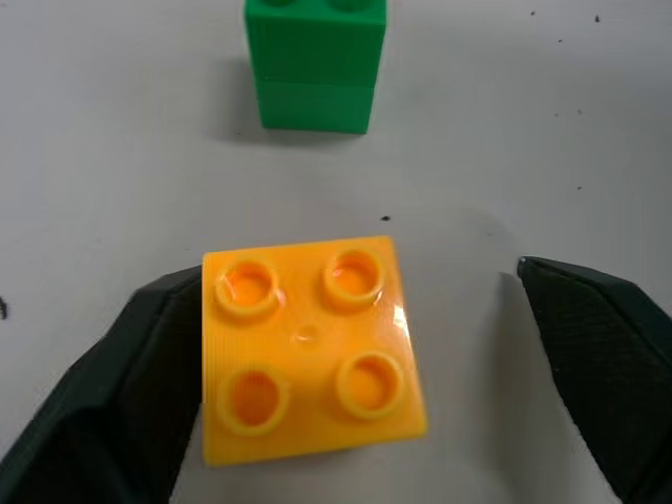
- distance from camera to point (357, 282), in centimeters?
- About 8.0 centimeters.
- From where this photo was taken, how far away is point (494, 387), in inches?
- About 3.7 inches.
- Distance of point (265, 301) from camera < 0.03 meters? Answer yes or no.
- No.
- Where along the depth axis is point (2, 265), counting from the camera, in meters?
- About 0.105 meters.
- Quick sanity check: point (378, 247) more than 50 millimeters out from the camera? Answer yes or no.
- Yes.
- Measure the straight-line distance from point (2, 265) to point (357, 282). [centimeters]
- About 9.3 centimeters.
